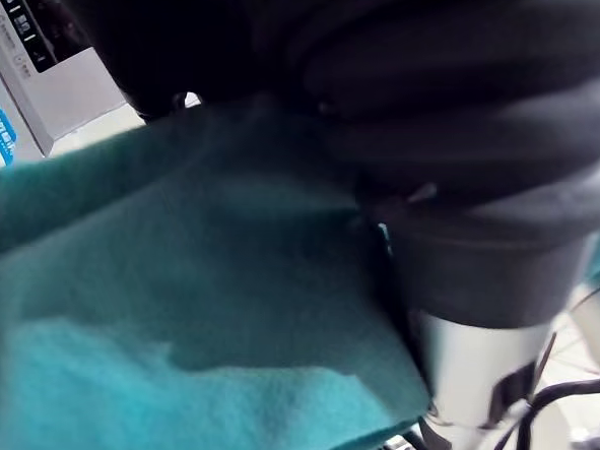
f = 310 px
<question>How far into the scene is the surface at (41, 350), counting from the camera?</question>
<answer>Around 86 mm</answer>
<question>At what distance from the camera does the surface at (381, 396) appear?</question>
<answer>Around 82 mm</answer>
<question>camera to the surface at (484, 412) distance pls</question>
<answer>Around 78 mm</answer>
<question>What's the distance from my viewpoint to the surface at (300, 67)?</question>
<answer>Around 62 mm</answer>
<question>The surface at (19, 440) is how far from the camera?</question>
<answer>Around 79 mm</answer>
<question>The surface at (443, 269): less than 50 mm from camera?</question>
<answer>No</answer>
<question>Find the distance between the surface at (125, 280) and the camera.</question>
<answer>Around 82 mm</answer>
